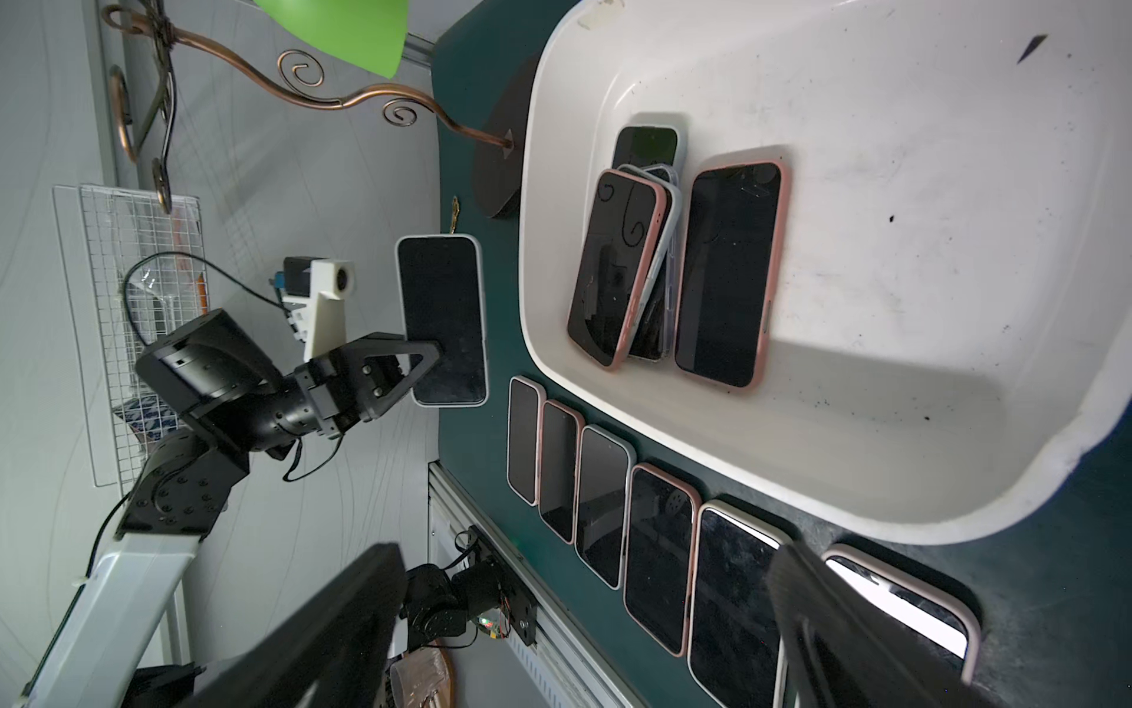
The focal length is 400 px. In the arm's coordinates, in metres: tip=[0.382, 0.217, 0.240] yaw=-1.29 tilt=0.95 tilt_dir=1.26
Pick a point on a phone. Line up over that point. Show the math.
Phone: at (443, 320)
Going straight down, the gripper lands at: (854, 439)
Gap right in the picture ≈ -0.271 m
Gap up in the picture ≈ 0.072 m
Picture right, in the arm's axes = (cos(yaw), sin(yaw)) = (cos(-1.29), sin(-1.29)) = (0.277, -0.961)
Picture up, in the arm's axes = (-sin(yaw), cos(yaw)) = (0.961, 0.277)
Move = gap right × picture right + gap up × picture up = -0.271 × (0.277, -0.961) + 0.072 × (0.961, 0.277) = (-0.006, 0.280) m
New position = tip + move = (0.382, 0.217) + (-0.006, 0.280) = (0.376, 0.497) m
Distance to move = √((-0.006)² + 0.280²) = 0.280 m
Lined up before moving (within 0.02 m)? 0.280 ≥ 0.02, so no
